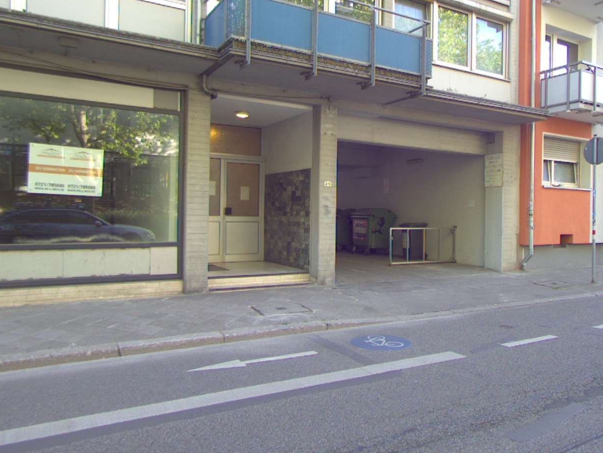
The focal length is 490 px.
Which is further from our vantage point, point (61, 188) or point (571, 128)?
point (571, 128)

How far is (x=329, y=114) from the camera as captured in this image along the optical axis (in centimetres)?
951

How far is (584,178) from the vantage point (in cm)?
1342

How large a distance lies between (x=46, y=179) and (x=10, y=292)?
164 cm

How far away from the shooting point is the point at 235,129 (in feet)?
37.1

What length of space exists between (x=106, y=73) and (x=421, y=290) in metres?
6.48

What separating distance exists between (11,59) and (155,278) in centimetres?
374

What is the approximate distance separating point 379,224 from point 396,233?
832 millimetres

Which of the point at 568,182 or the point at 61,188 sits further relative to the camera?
the point at 568,182

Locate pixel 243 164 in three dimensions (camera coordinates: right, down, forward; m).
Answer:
(-1.36, -1.40, 11.42)

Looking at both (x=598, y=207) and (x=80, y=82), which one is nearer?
(x=80, y=82)

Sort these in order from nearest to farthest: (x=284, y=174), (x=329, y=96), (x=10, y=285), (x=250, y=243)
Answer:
(x=10, y=285)
(x=329, y=96)
(x=284, y=174)
(x=250, y=243)

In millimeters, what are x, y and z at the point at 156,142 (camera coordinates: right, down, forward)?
(-2754, -1536, 9331)

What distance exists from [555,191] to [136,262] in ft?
34.7

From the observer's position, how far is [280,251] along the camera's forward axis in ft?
37.6

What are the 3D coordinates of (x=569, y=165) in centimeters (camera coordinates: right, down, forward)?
(765, -168, 1363)

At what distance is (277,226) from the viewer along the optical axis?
37.1 feet

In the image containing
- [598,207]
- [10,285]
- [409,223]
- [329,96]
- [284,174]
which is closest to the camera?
[10,285]

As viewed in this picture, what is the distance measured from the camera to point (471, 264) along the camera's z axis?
12.1 metres

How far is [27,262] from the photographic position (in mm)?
7269

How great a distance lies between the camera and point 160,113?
8480 mm

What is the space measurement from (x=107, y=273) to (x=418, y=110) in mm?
6966

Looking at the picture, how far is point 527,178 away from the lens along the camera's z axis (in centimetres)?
1193
